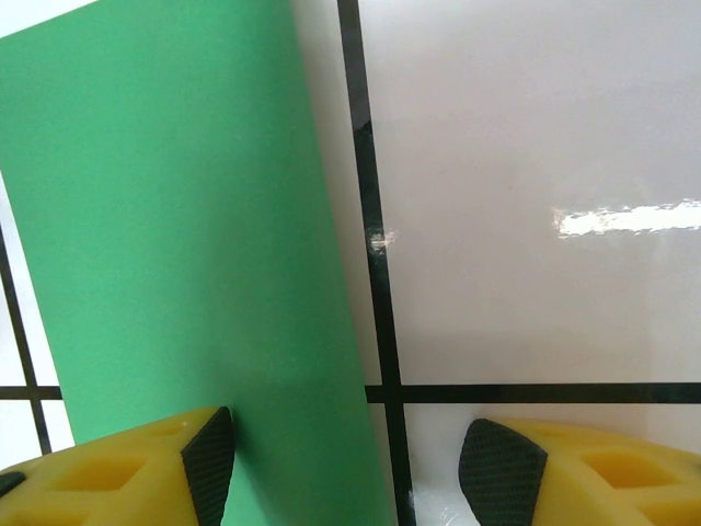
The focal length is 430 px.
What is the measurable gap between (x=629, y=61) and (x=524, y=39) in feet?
0.051

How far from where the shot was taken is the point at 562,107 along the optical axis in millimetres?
67

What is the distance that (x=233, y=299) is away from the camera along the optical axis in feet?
0.280

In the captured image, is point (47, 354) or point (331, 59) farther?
point (47, 354)

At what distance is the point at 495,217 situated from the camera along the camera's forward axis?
73mm

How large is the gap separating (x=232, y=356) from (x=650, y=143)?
0.082 meters

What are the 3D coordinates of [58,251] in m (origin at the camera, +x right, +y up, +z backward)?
(-0.065, 0.004, -0.096)

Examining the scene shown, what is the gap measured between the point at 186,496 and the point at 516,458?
5.6 cm

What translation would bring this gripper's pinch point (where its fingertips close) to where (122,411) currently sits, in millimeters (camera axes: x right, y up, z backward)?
(-55, 1, -6)

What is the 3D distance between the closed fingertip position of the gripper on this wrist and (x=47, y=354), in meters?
0.076

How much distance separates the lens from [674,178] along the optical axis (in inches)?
2.57

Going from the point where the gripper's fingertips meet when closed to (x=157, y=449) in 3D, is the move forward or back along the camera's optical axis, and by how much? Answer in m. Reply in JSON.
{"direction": "back", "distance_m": 0.022}

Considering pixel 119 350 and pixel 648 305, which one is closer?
pixel 648 305

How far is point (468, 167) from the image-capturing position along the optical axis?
7.2cm

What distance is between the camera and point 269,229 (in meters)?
0.081

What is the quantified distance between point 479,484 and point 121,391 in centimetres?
8.0

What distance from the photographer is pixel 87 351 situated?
99mm

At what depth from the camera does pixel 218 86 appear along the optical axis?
7.8 cm

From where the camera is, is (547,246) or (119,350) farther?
(119,350)

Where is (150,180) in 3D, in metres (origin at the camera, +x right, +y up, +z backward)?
(-0.040, 0.017, -0.086)

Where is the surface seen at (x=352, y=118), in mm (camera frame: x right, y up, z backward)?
(0, 26, -76)

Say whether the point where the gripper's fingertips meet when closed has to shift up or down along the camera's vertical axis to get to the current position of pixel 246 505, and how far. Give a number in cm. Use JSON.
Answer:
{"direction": "down", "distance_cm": 1.9}

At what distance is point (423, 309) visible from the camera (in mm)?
79
